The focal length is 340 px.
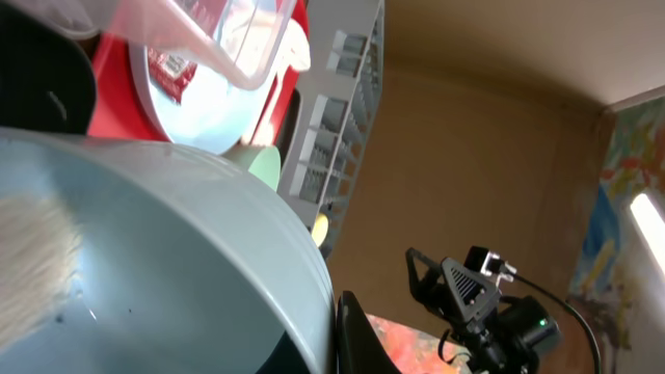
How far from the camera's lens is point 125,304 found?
0.364 ft

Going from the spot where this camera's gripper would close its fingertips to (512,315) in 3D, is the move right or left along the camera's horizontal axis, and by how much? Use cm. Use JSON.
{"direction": "right", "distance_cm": 25.9}

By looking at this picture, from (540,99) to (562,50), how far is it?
0.960 feet

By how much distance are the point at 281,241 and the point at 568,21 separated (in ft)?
2.589

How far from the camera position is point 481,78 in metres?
0.961

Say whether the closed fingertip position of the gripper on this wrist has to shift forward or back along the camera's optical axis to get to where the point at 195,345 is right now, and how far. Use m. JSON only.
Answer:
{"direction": "forward", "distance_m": 0.020}

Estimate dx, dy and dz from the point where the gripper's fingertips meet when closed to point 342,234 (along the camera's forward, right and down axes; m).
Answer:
(0.988, 0.028, 0.114)

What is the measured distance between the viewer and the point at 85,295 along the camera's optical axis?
0.352 feet

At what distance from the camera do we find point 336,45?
0.476 m

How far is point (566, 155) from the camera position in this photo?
3.286ft

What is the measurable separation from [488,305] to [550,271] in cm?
73.9

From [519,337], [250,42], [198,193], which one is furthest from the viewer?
[519,337]

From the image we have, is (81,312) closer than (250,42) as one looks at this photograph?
Yes

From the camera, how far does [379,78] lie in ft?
2.773

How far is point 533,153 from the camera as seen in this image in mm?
1011

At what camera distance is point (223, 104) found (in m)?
0.327

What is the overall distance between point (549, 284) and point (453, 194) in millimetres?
393

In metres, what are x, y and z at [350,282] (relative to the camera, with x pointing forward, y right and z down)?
(1.085, 0.054, 0.302)

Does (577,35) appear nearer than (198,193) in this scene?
No

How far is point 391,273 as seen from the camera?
1068mm

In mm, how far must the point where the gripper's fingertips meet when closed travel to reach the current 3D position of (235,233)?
47

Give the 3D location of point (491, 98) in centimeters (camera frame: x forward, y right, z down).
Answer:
(102.4, 48.3, -27.5)

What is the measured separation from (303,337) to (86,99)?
5.95 inches

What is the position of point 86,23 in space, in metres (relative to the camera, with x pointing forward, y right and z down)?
(0.167, -0.124, -0.083)

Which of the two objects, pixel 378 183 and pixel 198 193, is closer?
pixel 198 193

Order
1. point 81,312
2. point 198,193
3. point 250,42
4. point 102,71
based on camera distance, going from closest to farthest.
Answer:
1. point 198,193
2. point 81,312
3. point 250,42
4. point 102,71

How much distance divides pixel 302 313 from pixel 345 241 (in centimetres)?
103.0
